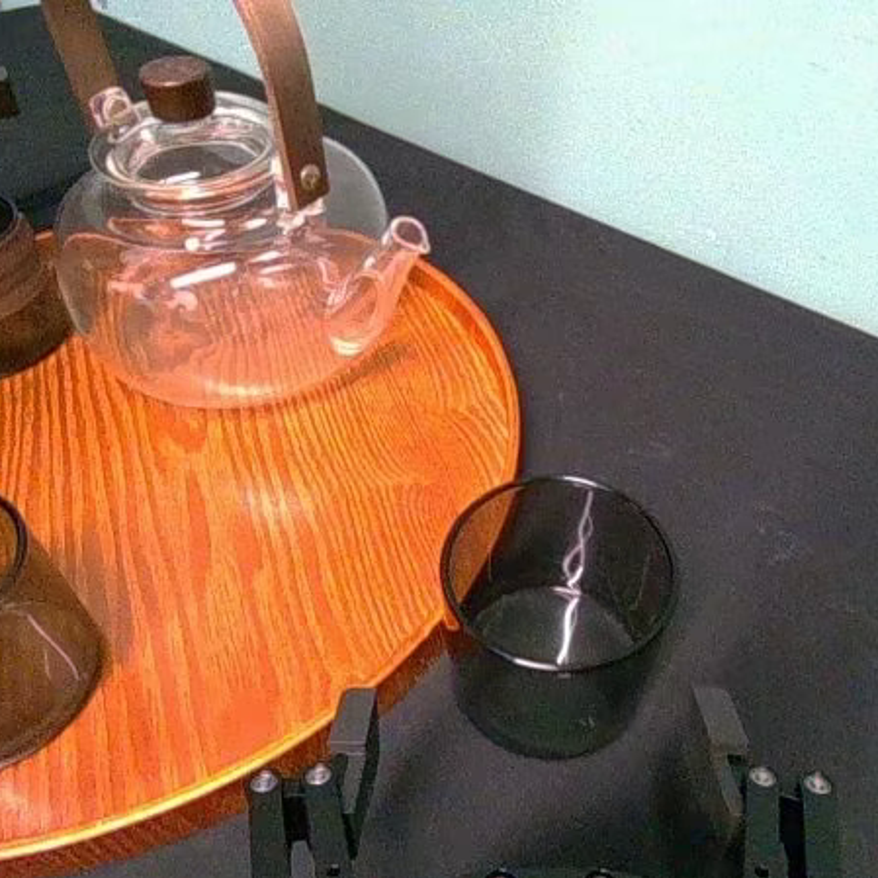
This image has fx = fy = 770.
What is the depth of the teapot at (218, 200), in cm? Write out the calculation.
Physical size ≈ 12.9 cm
Endpoints: (60, 207), (379, 193)
Apparent size = √((379 − 60)² + (207 − 193)²) = 319 px
Distance = focal length × physical size ÷ apparent size = 770 × 12.9 ÷ 319 = 31.1 cm
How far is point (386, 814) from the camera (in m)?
0.222
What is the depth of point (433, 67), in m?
0.471
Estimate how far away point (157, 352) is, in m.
0.303
